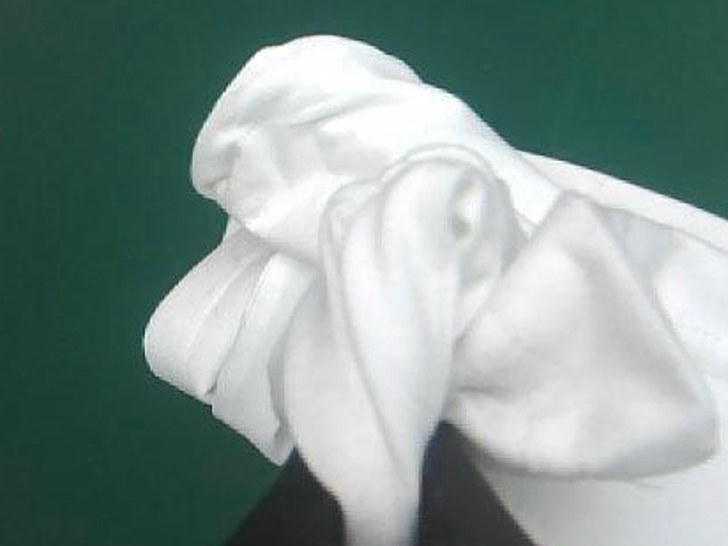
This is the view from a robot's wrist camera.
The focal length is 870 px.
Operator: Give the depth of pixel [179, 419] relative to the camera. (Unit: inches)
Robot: 12.6 in
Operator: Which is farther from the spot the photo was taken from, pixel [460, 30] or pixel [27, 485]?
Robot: pixel [27, 485]
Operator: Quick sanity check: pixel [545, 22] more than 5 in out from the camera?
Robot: yes
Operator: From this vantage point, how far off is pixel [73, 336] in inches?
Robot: 14.4 in
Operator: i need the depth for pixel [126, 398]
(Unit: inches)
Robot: 13.3 in
